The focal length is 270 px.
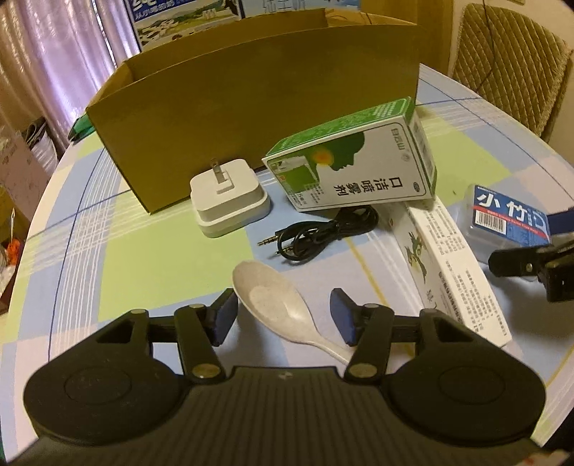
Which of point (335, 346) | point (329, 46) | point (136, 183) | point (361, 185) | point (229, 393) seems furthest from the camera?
point (136, 183)

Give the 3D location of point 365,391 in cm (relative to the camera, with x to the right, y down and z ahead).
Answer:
(1.9, 3.8, 5.2)

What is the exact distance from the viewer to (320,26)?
1.133 ft

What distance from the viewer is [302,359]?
14.5 centimetres

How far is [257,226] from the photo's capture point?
0.720ft

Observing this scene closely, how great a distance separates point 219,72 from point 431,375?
221 millimetres

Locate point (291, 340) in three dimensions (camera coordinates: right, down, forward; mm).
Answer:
(4, 66, 150)

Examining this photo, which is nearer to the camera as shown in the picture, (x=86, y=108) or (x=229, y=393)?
(x=229, y=393)

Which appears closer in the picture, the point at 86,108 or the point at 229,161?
the point at 86,108

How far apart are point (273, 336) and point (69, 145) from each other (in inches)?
24.16

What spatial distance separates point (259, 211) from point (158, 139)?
10.7 cm

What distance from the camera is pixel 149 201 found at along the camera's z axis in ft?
0.79

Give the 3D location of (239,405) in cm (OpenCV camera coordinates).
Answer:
(-1.0, 3.9, 4.8)

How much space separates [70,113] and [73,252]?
142.9 centimetres

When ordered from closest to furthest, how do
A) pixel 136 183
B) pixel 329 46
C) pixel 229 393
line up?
pixel 229 393
pixel 329 46
pixel 136 183

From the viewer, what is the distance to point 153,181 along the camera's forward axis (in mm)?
226

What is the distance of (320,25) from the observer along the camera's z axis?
0.34m

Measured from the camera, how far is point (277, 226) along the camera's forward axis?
0.22 meters

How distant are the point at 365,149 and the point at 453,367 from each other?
0.407ft

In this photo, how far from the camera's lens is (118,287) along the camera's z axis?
0.20m

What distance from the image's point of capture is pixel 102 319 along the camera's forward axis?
6.94 inches

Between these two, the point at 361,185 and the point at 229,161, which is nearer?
the point at 361,185

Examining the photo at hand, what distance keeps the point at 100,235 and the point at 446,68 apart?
119.2cm
